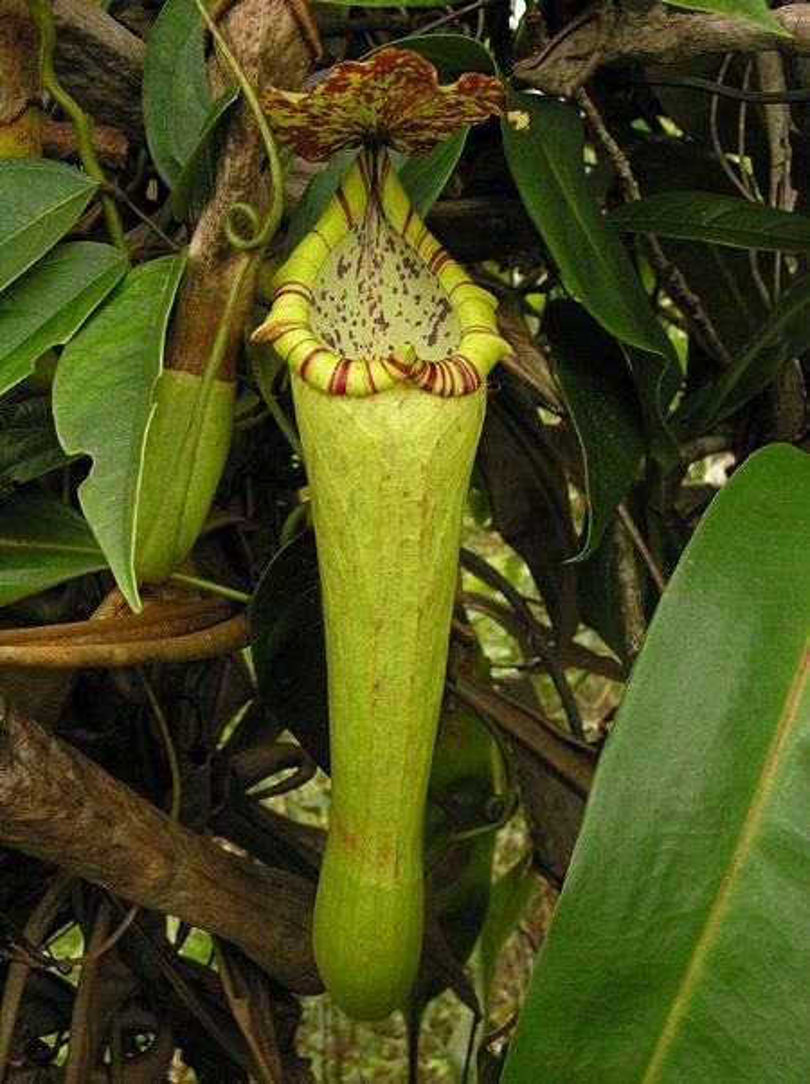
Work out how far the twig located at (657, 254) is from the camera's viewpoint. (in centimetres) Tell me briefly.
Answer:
That's 57.9 cm.
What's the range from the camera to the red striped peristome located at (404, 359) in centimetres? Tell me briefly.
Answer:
Approximately 45.9 cm.
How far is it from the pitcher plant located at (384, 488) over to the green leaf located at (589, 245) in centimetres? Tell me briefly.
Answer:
Best guess: 9.8 cm.
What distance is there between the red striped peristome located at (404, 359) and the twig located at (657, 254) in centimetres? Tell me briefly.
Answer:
Roughly 14.8 cm.
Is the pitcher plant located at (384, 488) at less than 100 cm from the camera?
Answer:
Yes
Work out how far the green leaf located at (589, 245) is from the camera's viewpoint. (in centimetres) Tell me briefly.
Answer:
51.0 cm from the camera.
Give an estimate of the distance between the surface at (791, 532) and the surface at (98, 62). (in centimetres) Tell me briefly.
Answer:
Roughly 21.4 cm in a straight line.
